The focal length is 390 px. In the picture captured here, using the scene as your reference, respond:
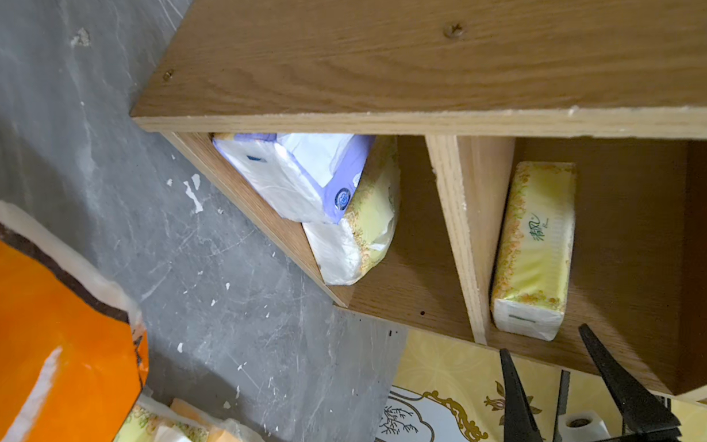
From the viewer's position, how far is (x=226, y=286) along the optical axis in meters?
0.288

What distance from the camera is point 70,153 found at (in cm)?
17.8

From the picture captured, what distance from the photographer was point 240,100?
6.69 inches

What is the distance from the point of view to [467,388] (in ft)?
2.511

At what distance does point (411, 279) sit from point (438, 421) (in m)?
0.433

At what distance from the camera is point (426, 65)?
140mm

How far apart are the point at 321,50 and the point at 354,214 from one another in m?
0.167

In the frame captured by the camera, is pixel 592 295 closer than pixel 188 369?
No

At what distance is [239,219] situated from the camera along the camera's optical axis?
0.972 feet

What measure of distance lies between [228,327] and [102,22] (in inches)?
8.12

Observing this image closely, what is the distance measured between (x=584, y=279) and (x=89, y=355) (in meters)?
0.412

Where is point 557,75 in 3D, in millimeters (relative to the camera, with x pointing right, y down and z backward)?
(57, -38, -121)

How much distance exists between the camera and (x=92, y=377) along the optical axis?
12.1 centimetres

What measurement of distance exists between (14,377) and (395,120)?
13.8 cm

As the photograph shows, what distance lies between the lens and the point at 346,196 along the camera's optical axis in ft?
0.918

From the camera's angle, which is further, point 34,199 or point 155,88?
point 155,88

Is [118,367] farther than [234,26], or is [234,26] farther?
[234,26]

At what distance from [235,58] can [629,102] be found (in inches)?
6.05

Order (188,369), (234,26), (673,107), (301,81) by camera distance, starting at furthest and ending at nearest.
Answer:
(188,369), (234,26), (301,81), (673,107)

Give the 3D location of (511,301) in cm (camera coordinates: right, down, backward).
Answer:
(12.2, 6.1, -31.7)

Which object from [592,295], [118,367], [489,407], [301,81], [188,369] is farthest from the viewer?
[489,407]

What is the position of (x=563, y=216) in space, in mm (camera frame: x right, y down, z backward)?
(167, -1, -336)

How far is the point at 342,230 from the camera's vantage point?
0.319m
